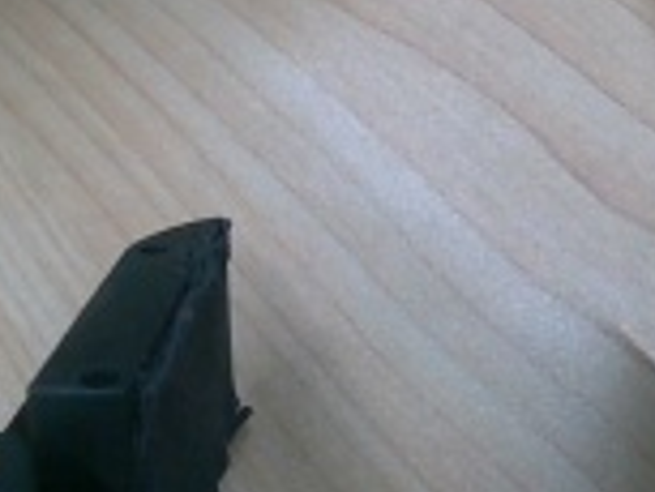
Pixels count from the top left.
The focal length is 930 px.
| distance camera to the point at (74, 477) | 63 mm |
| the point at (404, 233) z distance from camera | 119 mm |
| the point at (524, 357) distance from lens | 110 mm |
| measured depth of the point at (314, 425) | 107 mm |
